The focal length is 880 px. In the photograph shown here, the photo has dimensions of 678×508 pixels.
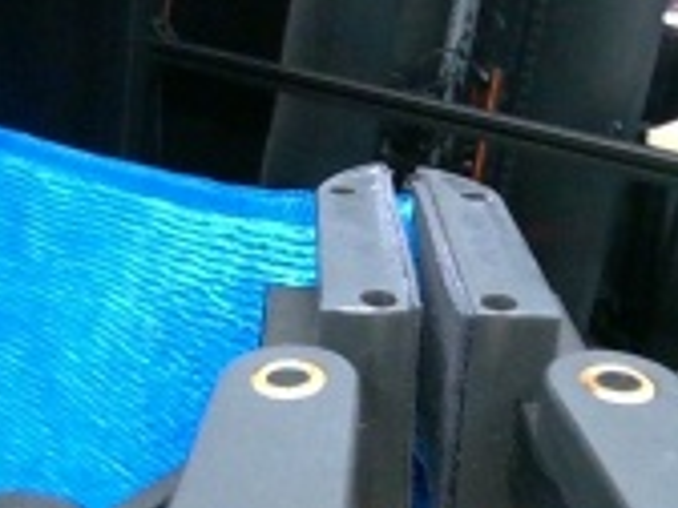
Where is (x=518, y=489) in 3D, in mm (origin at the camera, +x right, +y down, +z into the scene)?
(16, 21, 80)

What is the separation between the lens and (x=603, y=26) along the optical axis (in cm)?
165.6

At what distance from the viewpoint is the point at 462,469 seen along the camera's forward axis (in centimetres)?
8.2

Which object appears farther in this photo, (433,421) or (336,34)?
(336,34)

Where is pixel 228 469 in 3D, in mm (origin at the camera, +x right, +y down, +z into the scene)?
(-8, 15, 61)

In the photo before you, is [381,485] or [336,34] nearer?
[381,485]

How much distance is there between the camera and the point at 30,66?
1.491m

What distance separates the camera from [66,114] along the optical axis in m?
1.576

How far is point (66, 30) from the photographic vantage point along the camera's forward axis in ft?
4.983

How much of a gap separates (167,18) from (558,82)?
0.834 meters

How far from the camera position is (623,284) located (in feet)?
6.745

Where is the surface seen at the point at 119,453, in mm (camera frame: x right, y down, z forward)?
(-35, 32, 142)

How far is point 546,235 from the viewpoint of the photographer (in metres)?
1.829

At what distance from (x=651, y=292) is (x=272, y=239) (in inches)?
79.61

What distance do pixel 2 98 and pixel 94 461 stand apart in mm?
1461

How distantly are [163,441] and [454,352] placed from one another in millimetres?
70

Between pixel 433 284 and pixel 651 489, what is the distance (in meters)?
0.035

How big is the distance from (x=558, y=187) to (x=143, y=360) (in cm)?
172.6

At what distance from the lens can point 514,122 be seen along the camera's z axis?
1.174 meters

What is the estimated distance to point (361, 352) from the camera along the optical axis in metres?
0.081
